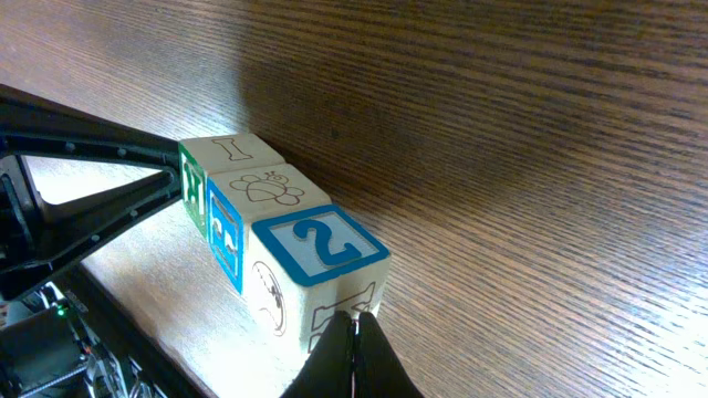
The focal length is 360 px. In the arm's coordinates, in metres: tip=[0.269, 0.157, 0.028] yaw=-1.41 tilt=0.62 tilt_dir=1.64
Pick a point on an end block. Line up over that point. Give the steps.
End block: pixel (321, 249)
Where the gripper would land: (415, 266)
Error right in the image: about -0.011 m
Error up in the image: about 0.018 m
Image right, in the arm's axes = (cos(yaw), sin(yaw)) = (cos(-1.41), sin(-1.41)) = (0.160, -0.987)
Image up, in the arm's axes = (-sin(yaw), cos(yaw)) = (0.987, 0.160)
Move = error right * image right + error up * image up = -0.011 * (0.160, -0.987) + 0.018 * (0.987, 0.160) = (0.016, 0.014) m
New position = tip + move = (0.269, 0.157) + (0.016, 0.014) = (0.285, 0.171) m
Distance to move = sqrt(0.016^2 + 0.014^2) = 0.021 m
Lined up to begin with (within 0.02 m)? 0.021 >= 0.02, so no
